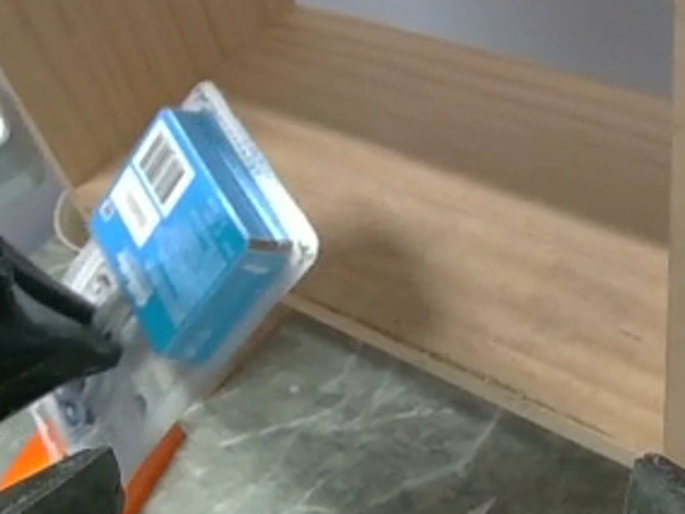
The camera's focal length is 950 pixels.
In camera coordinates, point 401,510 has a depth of 60.9 cm.
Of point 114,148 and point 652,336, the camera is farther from point 114,148.
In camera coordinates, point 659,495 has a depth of 12.3 cm.
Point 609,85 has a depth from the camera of 51.3 cm.
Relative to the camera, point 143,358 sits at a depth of 43.3 cm.
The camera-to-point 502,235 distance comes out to 45.7 cm.
